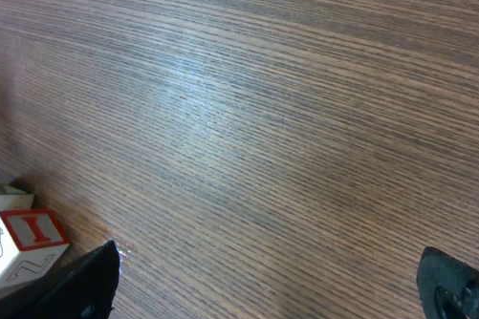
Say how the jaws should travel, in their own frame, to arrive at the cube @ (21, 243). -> 5.1 inches left, 1.6 inches down, 2.1 inches forward
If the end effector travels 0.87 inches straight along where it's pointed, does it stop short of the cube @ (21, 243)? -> yes
